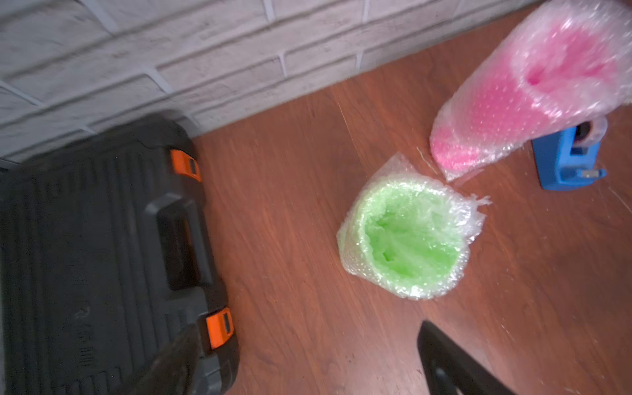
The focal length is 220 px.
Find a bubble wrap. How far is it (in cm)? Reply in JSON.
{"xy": [554, 77], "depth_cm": 22.2}
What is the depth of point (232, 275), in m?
0.36
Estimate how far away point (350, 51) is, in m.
0.38
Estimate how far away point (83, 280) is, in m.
0.31
